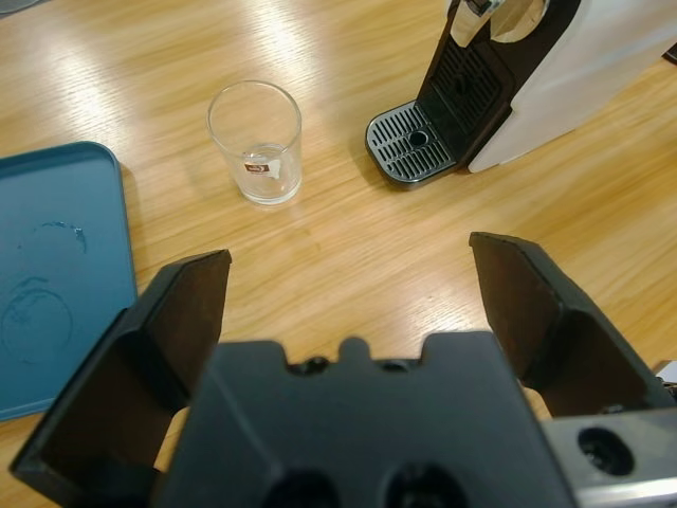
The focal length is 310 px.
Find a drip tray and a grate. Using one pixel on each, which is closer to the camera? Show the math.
Drip tray: at (405, 145), depth ~ 32.0 cm
Grate: at (463, 79), depth ~ 26.5 cm
Compare the depths: 26.5 < 32.0
Closer: grate
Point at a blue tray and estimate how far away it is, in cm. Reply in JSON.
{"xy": [67, 267], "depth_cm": 27.7}
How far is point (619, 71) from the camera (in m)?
0.27
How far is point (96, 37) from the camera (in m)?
0.34
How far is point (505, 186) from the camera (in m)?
0.35
